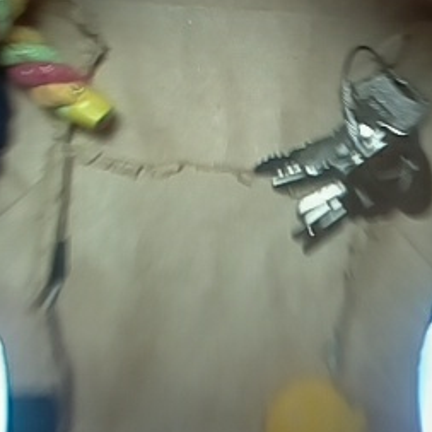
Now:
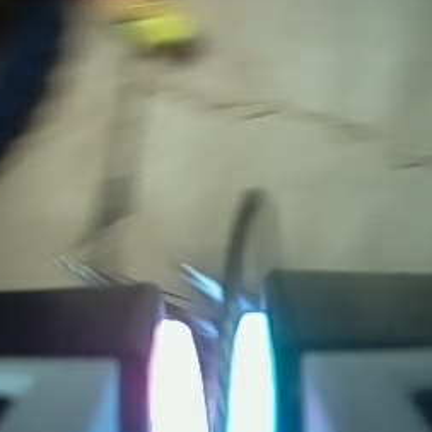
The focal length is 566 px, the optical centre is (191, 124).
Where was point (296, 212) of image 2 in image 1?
[213, 244]
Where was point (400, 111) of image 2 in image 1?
[283, 153]
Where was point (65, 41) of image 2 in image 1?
[6, 129]
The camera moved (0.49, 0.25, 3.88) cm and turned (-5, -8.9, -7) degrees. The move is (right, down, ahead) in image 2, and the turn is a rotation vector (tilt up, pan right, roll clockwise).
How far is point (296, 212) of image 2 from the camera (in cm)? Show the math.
Same point in image 1: (213, 244)
Lens distortion: small
With the camera's turn undone = (213, 244) rotated by (5, 8.9, 7) degrees = (289, 202)
Disparity in y = 202 - 212 = -10 px
Pixels from centre = 202 - 124 = 78 px
Depth = (focal length · move down - pixels from centre · move ahead) / disparity = (566 · 0.25 - 78 · 3.88) / (-10) = (141.5 - 302.64) / (-10) = -161.14 / (-10) = 16.1 cm
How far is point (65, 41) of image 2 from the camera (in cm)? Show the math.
Same point in image 1: (6, 129)
Lens distortion: small
With the camera's turn undone = (6, 129) rotated by (5, 8.9, 7) degrees = (102, 64)
Disparity in x = 102 - 65 = 37 px
Pixels from centre = 102 - 191 = -89 px
Depth = (focal length · move right - pixels from centre · move ahead) / disparity = (566 · 0.49 - (-89) · 3.88) / 37 = (277.34 - (-345.32)) / 37 = 622.66 / 37 = 16.8 cm
